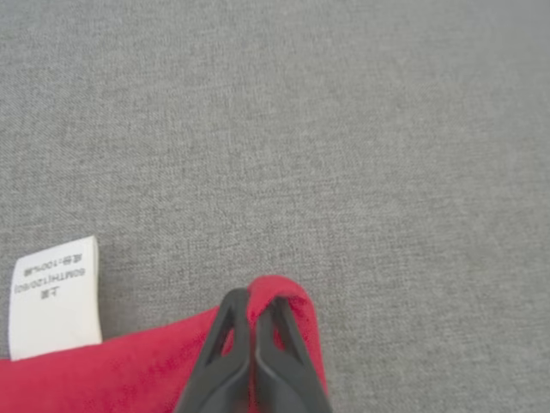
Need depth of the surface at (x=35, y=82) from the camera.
approx. 6.3 inches
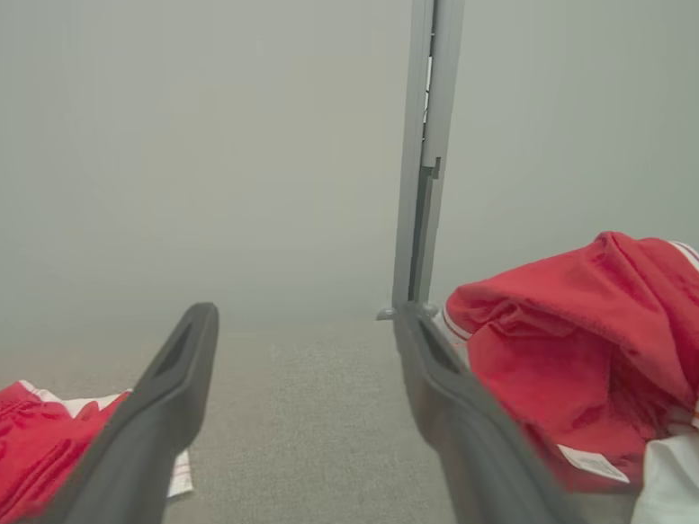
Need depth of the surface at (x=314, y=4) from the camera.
approx. 23.6 inches
